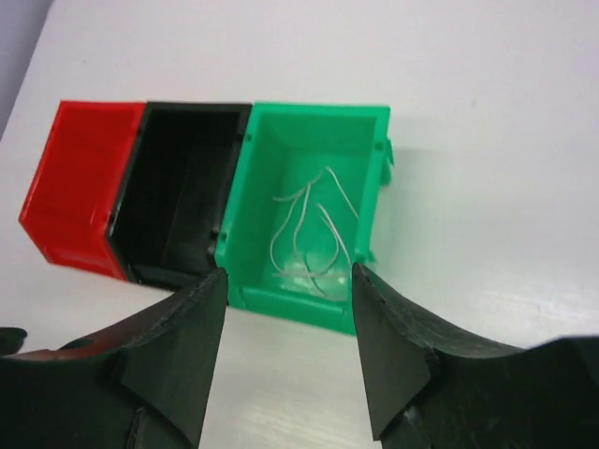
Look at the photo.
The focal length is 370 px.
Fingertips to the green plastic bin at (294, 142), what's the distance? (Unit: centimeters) 23 cm from the fingertips.
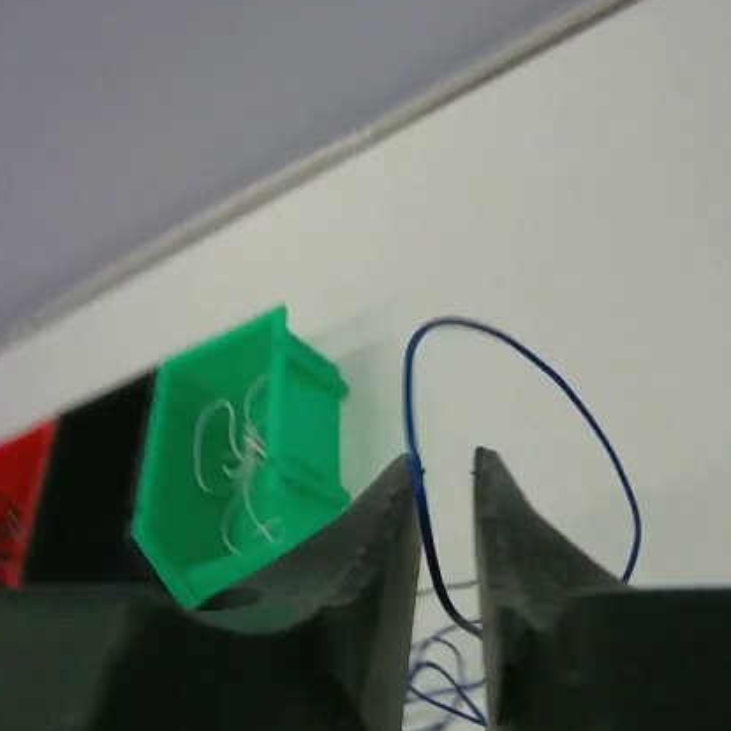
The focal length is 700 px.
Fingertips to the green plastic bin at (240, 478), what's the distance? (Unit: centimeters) 42 cm from the fingertips.
